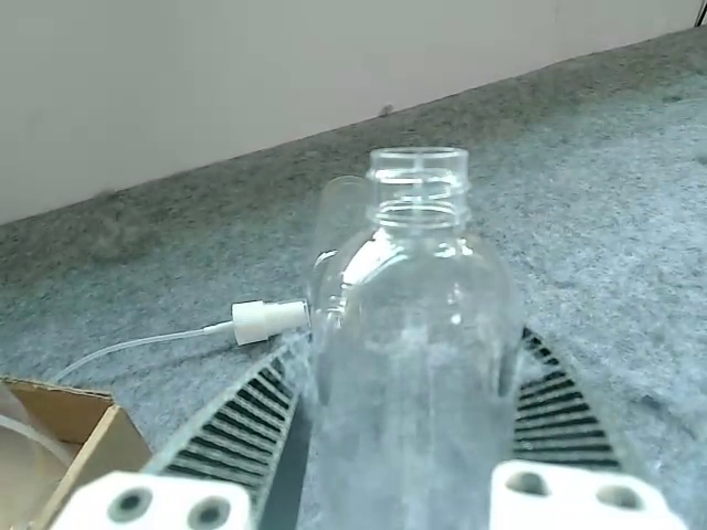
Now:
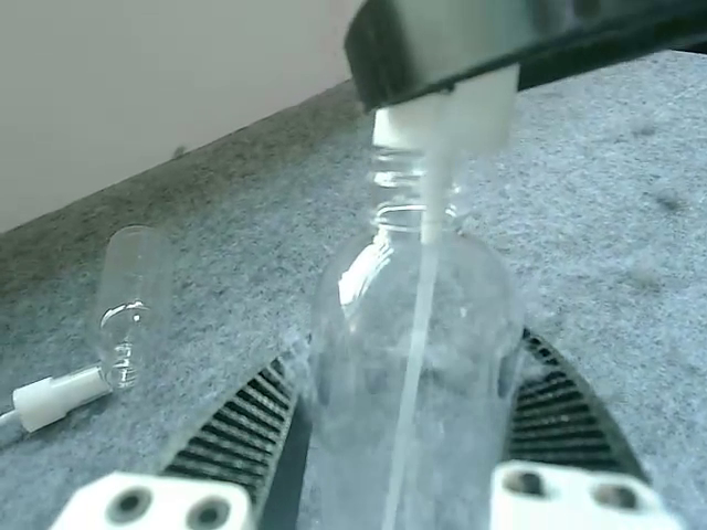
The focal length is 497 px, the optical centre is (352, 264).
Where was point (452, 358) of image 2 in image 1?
moved
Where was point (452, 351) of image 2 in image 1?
moved
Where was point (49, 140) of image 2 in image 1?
[279, 81]
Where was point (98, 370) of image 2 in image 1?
[304, 305]
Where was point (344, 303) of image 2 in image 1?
moved
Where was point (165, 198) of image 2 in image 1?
[369, 153]
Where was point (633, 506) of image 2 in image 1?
on the gripper
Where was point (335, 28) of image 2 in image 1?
[575, 0]
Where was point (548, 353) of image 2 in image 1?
on the gripper
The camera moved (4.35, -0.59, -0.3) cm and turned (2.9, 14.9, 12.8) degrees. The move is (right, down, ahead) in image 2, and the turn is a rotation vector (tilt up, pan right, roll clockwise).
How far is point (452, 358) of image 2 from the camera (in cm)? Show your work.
Same point in image 1: it moved, so can't triangulate
Depth ≈ 10.7 cm
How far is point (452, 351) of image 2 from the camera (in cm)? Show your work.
Same point in image 1: it moved, so can't triangulate
Depth ≈ 10.7 cm
